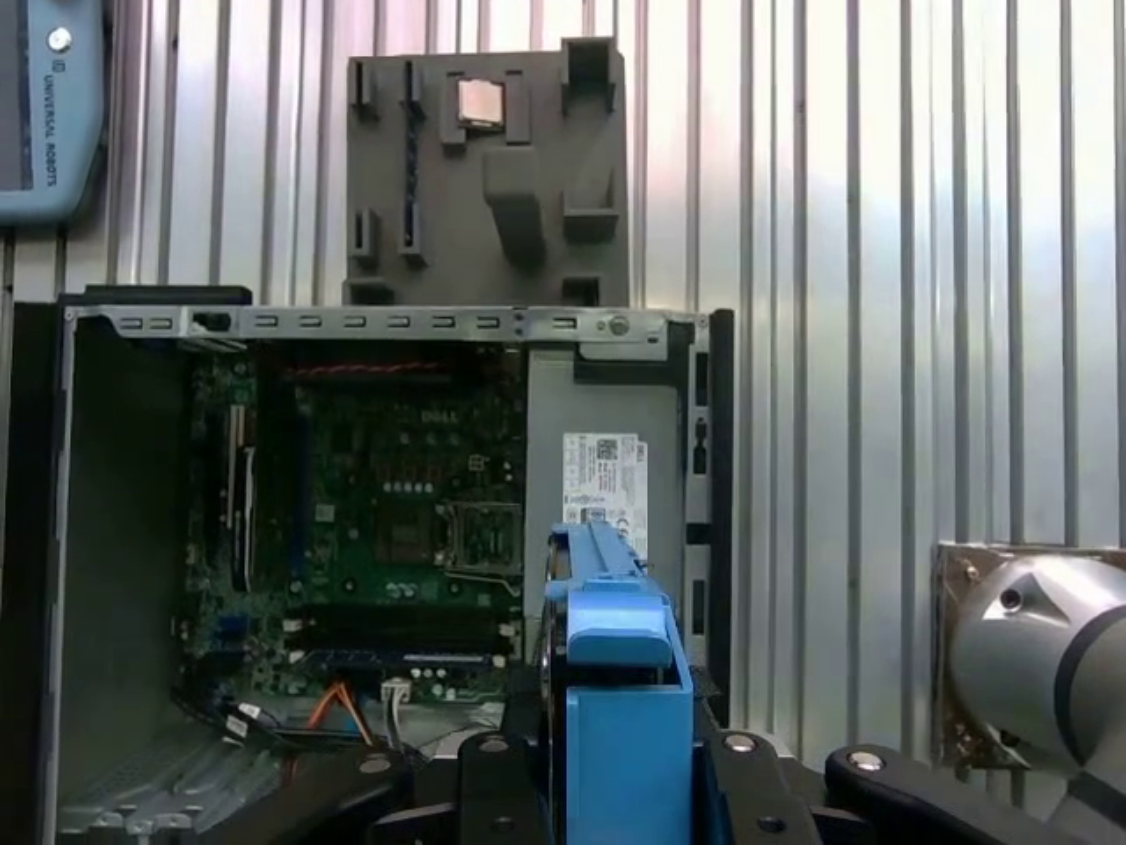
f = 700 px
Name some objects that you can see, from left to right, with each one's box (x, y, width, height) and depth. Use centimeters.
- open computer case: [0, 289, 734, 552], 43.9 cm
- small silver metal part: [46, 26, 26, 27], 49.3 cm
- green motherboard: [179, 343, 347, 359], 49.4 cm
- small silver metal part: [359, 755, 32, 20], 10.6 cm
- small silver metal part: [457, 79, 48, 51], 50.8 cm
- small silver metal part: [848, 752, 37, 21], 10.9 cm

